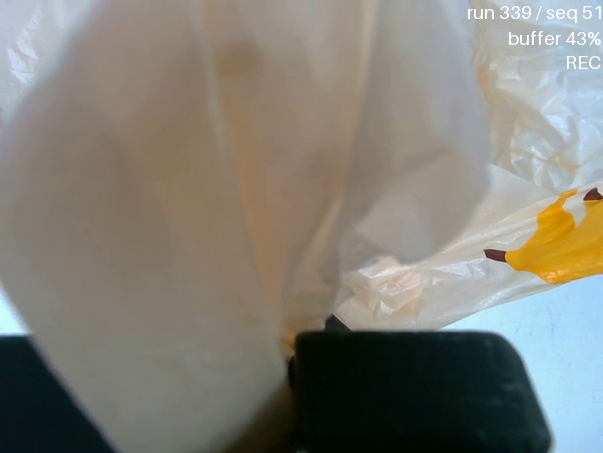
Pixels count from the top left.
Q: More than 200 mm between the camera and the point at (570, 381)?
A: Yes
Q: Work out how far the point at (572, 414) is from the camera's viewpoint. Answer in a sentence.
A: In this image, the depth of the point at (572, 414) is roughly 309 mm.
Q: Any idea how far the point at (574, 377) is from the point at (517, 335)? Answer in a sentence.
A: The distance from the point at (574, 377) to the point at (517, 335) is 77 mm.
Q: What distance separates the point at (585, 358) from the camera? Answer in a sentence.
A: From the viewpoint of this photo, the point at (585, 358) is 326 mm away.
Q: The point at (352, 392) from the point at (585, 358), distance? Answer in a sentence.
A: The segment joining the point at (352, 392) and the point at (585, 358) has a length of 389 mm.
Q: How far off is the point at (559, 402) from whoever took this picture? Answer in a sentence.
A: Seen from the camera, the point at (559, 402) lies at a depth of 305 mm.
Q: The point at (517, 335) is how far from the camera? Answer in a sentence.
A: The point at (517, 335) lies at roughly 298 mm from the camera.
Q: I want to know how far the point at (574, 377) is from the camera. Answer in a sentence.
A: The camera is separated from the point at (574, 377) by 318 mm.
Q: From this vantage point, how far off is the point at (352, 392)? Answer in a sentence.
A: From the viewpoint of this photo, the point at (352, 392) is 45 mm away.
